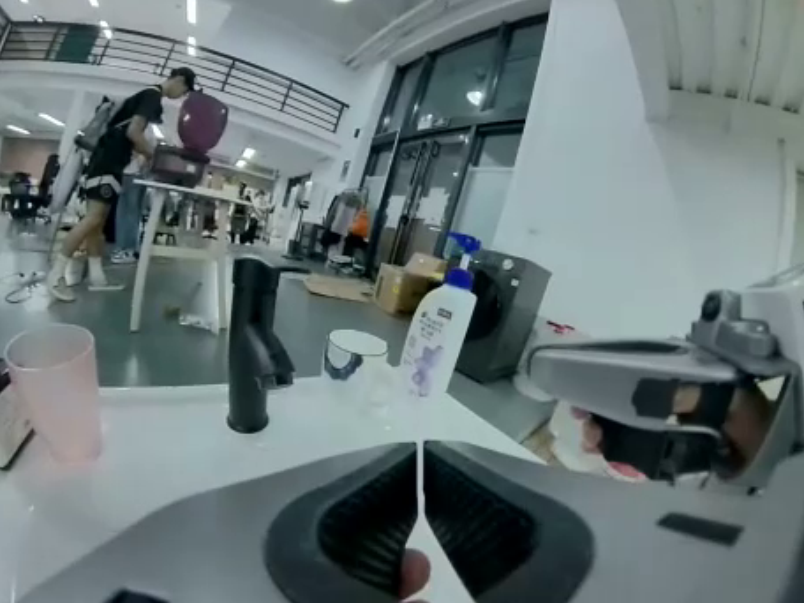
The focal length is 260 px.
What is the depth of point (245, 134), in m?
4.361
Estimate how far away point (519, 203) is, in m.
2.351
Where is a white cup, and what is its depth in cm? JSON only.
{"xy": [355, 364], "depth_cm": 28.8}
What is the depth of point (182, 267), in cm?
223.3
